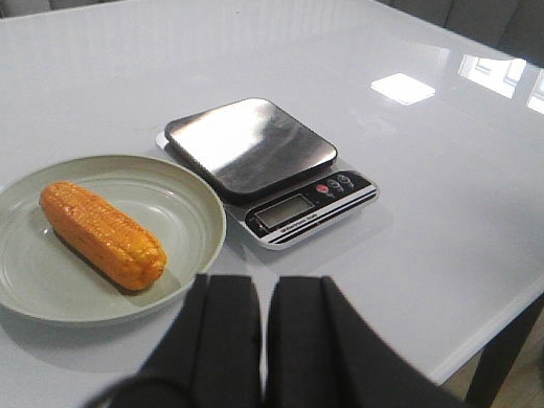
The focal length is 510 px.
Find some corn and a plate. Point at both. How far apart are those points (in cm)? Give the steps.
Corn: at (109, 238), depth ≈ 38.5 cm
Plate: at (20, 262), depth ≈ 40.5 cm
Offset across the image ≈ 7.8 cm
Depth offset = 40.5 - 38.5 = 2.0 cm
Total distance = sqrt(offset across the image^2 + depth offset^2) = sqrt(7.8^2 + 2.0^2) = 8.1 cm
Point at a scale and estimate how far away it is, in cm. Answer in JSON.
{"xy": [278, 177], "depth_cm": 47.4}
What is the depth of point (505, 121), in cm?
67.7
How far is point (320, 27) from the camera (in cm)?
89.8
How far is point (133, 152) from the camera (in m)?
0.56
